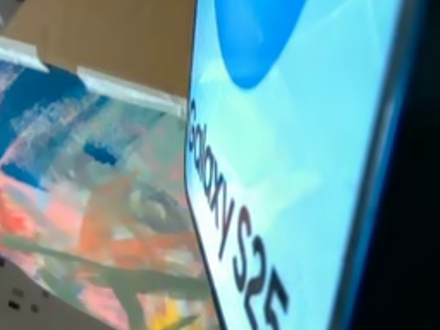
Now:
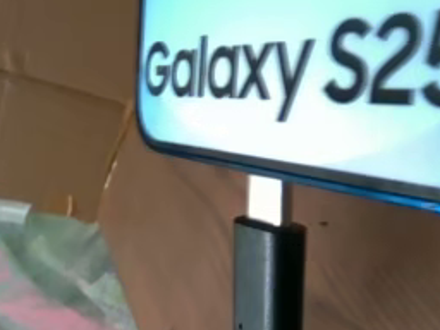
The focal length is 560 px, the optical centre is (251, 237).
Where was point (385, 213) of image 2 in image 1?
out of view
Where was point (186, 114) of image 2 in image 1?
moved
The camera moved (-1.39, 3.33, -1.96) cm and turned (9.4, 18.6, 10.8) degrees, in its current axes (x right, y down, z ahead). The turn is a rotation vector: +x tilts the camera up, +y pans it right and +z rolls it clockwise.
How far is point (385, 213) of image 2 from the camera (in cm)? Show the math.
Same point in image 1: out of view, so can't triangulate
Depth ≈ 40.5 cm
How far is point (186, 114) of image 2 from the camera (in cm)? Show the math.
Same point in image 1: it moved, so can't triangulate
Depth ≈ 8.5 cm
